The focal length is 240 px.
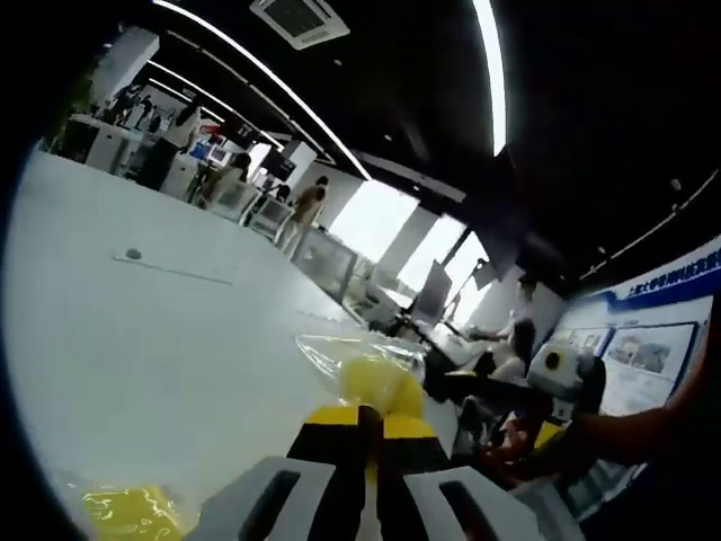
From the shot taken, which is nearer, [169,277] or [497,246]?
[169,277]

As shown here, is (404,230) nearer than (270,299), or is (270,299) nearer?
(270,299)

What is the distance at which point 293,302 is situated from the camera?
60.5cm

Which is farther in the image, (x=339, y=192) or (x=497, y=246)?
(x=339, y=192)

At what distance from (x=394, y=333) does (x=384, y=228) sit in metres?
3.862

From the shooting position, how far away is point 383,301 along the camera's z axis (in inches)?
88.69

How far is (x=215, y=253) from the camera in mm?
515

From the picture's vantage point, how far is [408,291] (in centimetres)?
416.0

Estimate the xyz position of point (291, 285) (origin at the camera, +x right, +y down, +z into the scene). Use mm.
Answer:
(-248, -19, 701)

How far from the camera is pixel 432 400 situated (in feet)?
1.930

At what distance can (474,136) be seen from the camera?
6.918 feet

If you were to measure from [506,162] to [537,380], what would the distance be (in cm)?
74.0

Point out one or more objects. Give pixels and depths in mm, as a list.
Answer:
- yellow silicone block (381, 381): 115 mm

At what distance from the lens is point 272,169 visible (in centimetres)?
280.4

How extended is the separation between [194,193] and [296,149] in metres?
2.975

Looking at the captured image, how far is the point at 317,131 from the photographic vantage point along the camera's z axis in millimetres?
4165

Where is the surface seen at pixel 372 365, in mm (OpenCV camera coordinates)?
(0, 39, 122)

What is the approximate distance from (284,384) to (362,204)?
4.861 m
